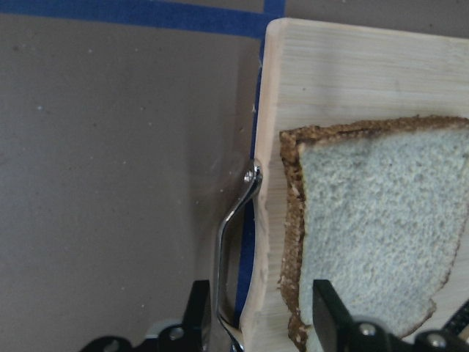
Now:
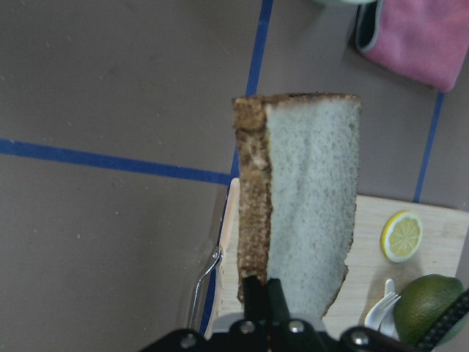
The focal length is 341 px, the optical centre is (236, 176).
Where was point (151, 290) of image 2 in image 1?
[142, 245]
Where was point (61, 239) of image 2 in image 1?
out of view
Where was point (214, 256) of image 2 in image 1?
[246, 178]
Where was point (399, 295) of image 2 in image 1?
out of view
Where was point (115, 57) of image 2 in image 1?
out of view
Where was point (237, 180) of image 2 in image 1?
[280, 23]
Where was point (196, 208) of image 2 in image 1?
[202, 90]
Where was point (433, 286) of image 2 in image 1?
out of view
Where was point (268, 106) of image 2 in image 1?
moved
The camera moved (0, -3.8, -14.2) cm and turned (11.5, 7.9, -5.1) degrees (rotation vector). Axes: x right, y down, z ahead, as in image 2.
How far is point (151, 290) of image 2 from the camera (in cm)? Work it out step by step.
In image 1: (142, 245)
Lens distortion: small
With the camera's turn undone = (142, 245) rotated by (-11.5, -7.9, 5.1) degrees = (71, 314)
Disparity in x = 71 - 151 = -80 px
Pixels from centre = 71 - 236 = -165 px
Depth = (focal length * move right - pixels from centre * move ahead) / disparity = (341 * 0 - (-165) * (-14.2)) / (-80) = (0 - 2343) / (-80) = -2343 / (-80) = 29.3 cm
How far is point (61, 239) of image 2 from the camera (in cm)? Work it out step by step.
In image 1: out of view, so can't triangulate
Depth: about 25.6 cm
